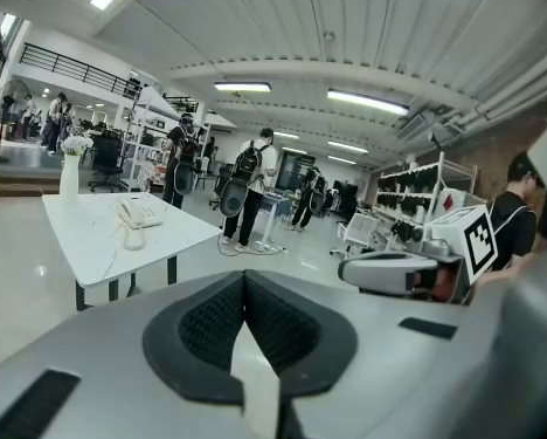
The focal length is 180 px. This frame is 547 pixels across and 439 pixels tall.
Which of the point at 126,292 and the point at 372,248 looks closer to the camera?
the point at 126,292

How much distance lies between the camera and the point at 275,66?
212.1 cm

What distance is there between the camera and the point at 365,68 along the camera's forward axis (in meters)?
1.809

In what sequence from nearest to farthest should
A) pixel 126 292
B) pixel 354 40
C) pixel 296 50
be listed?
pixel 126 292, pixel 354 40, pixel 296 50

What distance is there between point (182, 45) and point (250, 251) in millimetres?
3518

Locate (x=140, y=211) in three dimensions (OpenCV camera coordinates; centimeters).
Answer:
(-61.2, -1.9, 68.1)

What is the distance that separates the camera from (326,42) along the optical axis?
1515 millimetres

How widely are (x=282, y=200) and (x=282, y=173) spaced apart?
2938 mm

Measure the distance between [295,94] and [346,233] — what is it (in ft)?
9.644

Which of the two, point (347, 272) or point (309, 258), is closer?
point (347, 272)

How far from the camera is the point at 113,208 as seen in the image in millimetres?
664

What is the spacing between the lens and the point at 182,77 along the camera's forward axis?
2.675 meters

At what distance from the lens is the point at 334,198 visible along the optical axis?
567.1 cm

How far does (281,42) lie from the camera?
166.5 cm

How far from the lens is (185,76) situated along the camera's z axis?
2633 millimetres

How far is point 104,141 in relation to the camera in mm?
2131

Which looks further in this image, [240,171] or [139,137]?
[139,137]

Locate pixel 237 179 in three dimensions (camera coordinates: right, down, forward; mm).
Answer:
(-403, -452, 1940)

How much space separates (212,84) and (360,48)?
130.24 inches

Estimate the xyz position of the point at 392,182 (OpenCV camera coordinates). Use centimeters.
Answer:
(271.4, -75.3, 366.8)

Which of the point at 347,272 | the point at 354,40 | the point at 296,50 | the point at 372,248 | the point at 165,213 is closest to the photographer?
the point at 347,272

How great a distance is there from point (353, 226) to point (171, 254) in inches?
119.19

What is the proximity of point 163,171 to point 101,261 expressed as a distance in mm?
2608
